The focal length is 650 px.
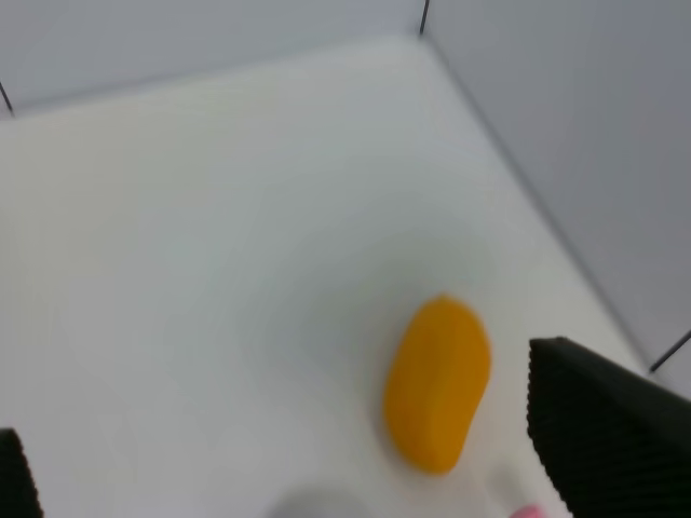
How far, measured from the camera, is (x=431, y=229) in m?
0.561

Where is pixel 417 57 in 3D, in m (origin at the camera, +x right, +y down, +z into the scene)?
(0.078, -0.216, 0.688)

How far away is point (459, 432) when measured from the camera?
0.438 meters

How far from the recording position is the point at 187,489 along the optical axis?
424 mm

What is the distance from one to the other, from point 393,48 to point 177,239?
0.323 meters

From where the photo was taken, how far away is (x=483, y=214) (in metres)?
0.577

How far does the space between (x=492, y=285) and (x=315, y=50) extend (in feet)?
1.020

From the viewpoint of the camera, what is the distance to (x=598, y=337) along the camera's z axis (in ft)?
1.705

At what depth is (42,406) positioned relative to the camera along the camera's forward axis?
0.445m

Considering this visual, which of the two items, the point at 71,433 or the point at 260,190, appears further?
the point at 260,190

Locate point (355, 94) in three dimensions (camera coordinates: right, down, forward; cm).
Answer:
(1.2, -16.8, 64.9)

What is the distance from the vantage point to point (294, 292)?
1.680 feet

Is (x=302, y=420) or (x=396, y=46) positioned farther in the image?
(x=396, y=46)

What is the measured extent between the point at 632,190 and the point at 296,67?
34.0 cm

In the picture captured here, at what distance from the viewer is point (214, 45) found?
0.622 meters

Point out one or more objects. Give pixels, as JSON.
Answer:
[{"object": "mango", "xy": [437, 383]}]

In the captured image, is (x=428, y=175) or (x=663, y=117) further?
(x=428, y=175)

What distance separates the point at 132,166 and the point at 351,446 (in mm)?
306
